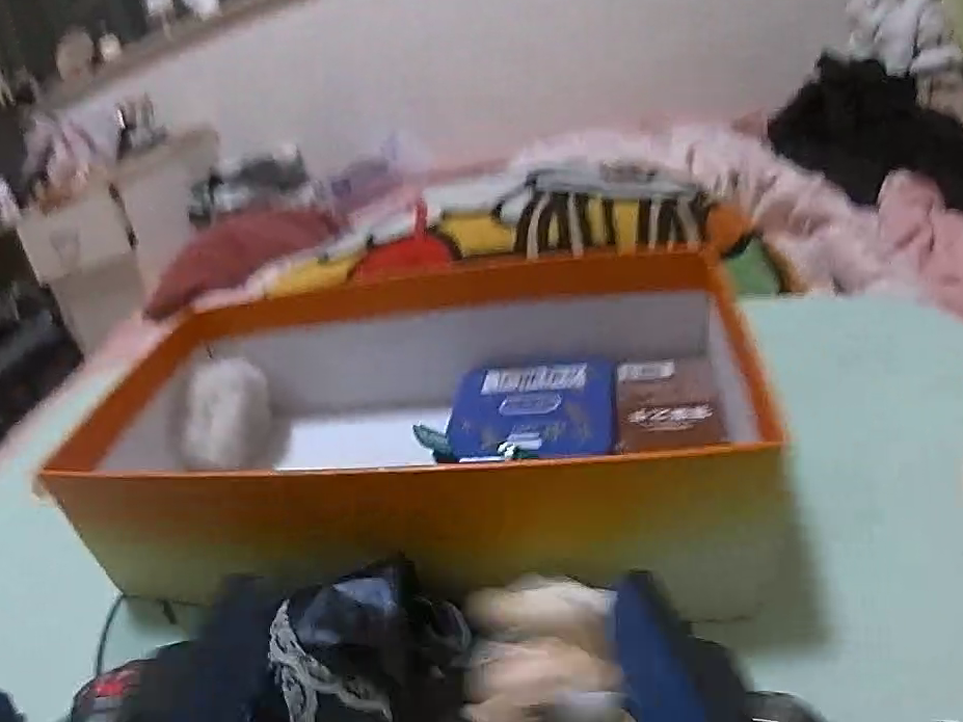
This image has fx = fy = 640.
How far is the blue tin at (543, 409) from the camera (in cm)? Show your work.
True size ≈ 6.6 cm
Edge pixels: (450, 413), (615, 407)
Size in the image = √((615 - 450)² + (413 - 407)²) = 165 px
Depth = focal length · true size / size in the image = 640 · 6.6 / 165 = 25.6 cm
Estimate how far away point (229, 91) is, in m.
1.443
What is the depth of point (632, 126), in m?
1.248
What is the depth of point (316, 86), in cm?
138.7
